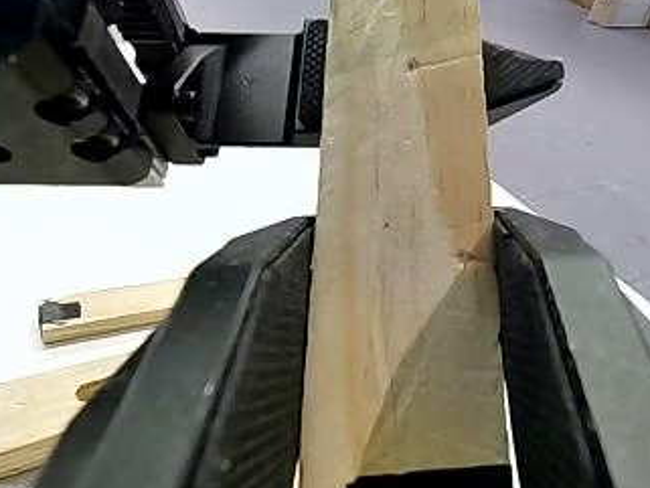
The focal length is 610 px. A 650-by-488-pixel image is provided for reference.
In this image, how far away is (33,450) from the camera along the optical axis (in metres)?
0.284

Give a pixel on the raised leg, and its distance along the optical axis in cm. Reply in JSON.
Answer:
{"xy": [408, 88], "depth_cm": 10.8}

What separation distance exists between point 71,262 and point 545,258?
0.382 meters

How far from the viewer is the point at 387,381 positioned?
0.092 metres

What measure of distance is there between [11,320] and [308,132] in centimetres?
28.5

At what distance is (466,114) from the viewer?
10.5 centimetres

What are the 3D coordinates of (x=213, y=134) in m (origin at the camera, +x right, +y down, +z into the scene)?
(-0.026, -0.026, 0.145)

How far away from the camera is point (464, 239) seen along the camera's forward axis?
0.098 meters

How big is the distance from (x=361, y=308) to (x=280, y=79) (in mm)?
74

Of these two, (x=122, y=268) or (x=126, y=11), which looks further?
(x=122, y=268)

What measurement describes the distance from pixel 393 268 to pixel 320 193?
1.8 cm

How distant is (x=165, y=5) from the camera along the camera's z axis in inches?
5.49

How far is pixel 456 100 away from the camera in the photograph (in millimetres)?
106

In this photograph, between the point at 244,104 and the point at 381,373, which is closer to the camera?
the point at 381,373

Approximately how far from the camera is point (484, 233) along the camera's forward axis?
3.84 inches

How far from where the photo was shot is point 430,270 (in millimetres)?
97

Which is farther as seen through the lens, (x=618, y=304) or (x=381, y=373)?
(x=381, y=373)

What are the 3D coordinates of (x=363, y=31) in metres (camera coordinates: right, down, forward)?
(0.007, -0.040, 0.113)
